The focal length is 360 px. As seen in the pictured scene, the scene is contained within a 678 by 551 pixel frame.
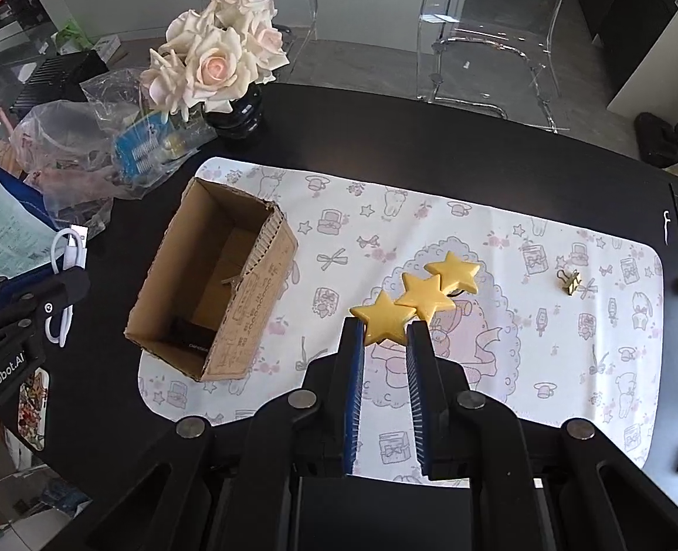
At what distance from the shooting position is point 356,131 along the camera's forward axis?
527 mm

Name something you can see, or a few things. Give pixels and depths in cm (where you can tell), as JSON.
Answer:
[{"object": "yellow star clip", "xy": [415, 295]}, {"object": "mat", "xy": [556, 336], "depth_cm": 43.0}]

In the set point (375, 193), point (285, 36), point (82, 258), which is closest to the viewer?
point (82, 258)

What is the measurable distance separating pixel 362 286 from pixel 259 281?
5.61 inches

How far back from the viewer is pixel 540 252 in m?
0.460

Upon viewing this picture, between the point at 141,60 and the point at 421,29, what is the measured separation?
1675 mm

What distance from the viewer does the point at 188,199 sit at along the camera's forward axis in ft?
1.225

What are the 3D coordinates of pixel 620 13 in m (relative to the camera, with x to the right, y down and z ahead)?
(1.469, -1.375, 1.079)

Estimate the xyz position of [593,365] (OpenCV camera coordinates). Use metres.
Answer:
(0.359, 0.141, 0.413)

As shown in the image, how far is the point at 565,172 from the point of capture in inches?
19.22

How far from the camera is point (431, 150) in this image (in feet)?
1.675

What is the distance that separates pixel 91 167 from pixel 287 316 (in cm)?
43.8

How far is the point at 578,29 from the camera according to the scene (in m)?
1.501

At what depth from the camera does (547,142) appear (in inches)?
19.83

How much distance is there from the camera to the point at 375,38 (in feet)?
4.903

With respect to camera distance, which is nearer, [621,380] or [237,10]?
[237,10]

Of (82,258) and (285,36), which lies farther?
(285,36)

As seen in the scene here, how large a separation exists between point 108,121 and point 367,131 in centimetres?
47.4
